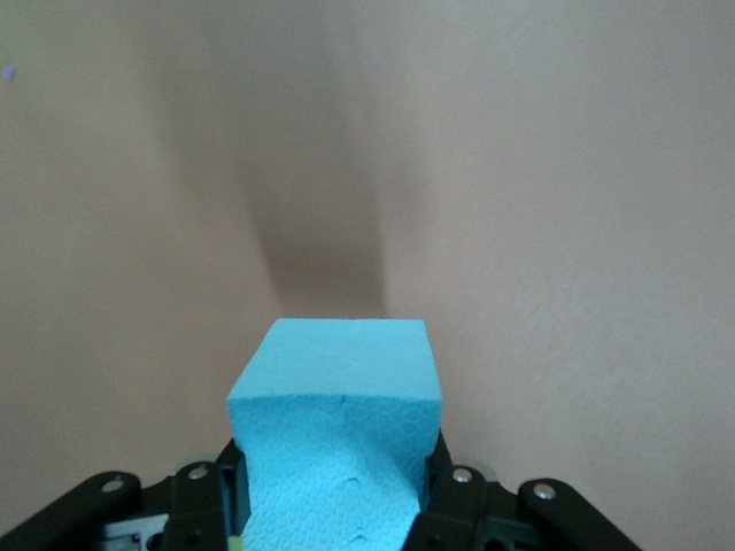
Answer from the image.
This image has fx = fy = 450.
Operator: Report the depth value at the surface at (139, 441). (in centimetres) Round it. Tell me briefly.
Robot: The range from the camera to the surface at (139, 441) is 31 cm.
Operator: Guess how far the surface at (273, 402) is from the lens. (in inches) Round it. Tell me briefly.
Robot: From the lens, the surface at (273, 402) is about 5 in away.
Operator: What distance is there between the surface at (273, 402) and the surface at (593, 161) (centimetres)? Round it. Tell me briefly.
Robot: The surface at (273, 402) and the surface at (593, 161) are 20 cm apart.
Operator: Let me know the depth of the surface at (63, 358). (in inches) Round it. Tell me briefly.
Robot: The z-distance from the camera to the surface at (63, 358) is 12 in.
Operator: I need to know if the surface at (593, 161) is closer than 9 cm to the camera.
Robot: No
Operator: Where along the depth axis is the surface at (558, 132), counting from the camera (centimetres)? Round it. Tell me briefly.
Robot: The surface at (558, 132) sits 22 cm from the camera.
